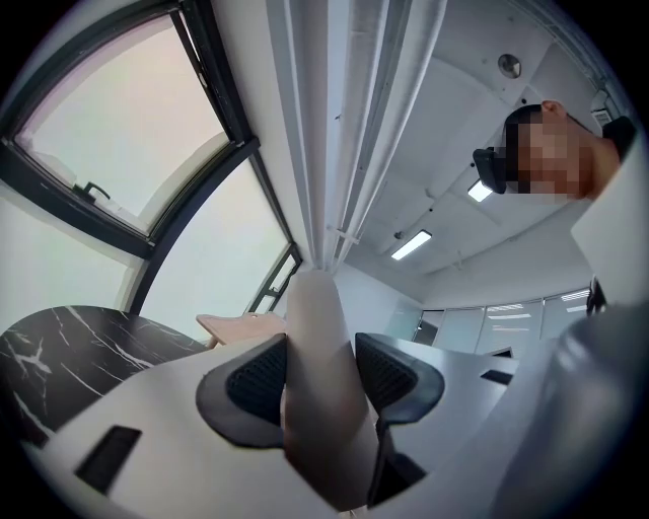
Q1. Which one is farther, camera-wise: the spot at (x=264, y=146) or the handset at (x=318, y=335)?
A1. spot at (x=264, y=146)

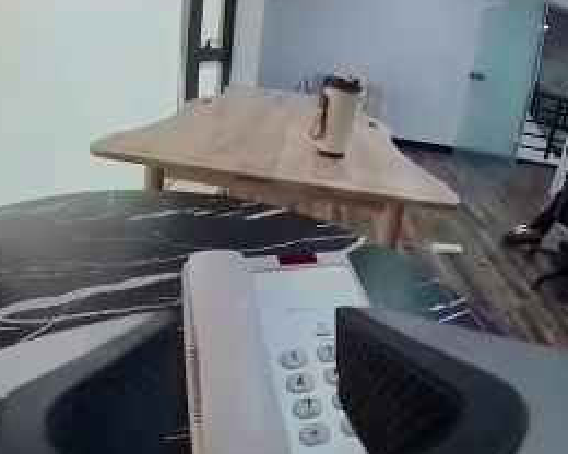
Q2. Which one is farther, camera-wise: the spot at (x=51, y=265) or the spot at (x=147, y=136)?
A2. spot at (x=147, y=136)

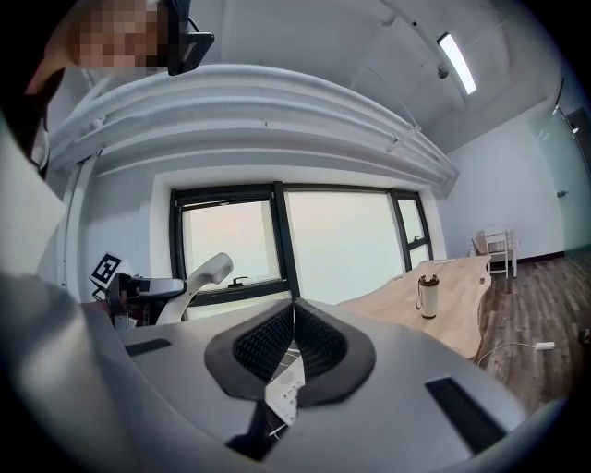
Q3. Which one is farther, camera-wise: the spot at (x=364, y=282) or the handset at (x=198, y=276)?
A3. spot at (x=364, y=282)

